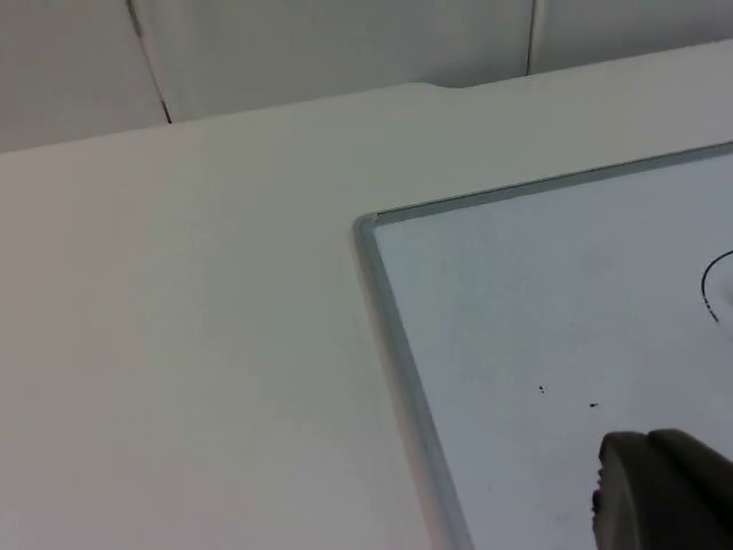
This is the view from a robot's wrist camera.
the spot at (576, 479) distance to camera: 41 cm
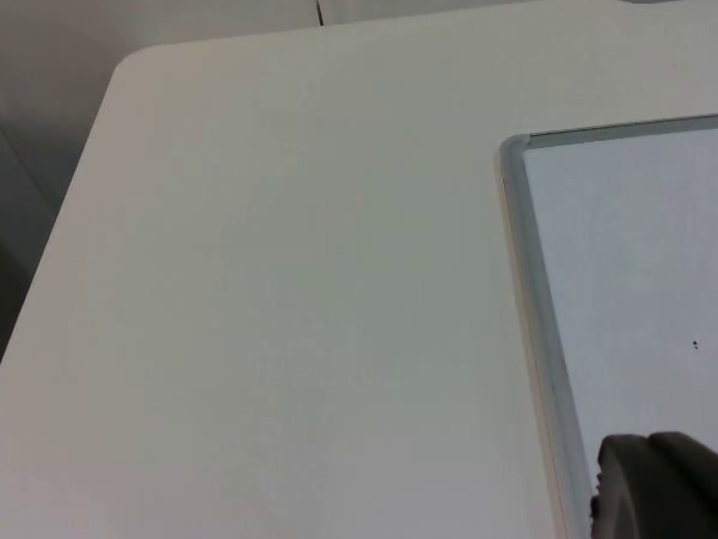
the spot at (619, 201) distance to camera: 52 cm
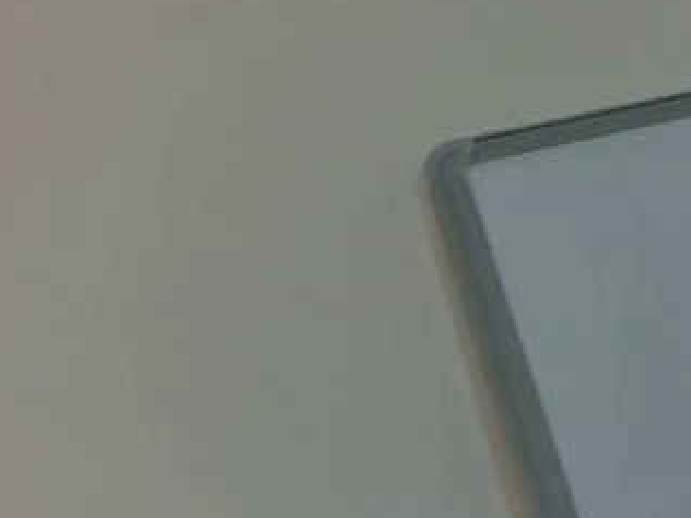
the spot at (420, 350) distance to camera: 51 cm
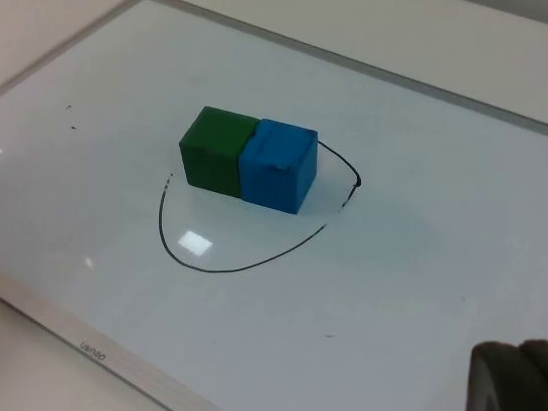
the spot at (487, 172) distance to camera: 53 cm
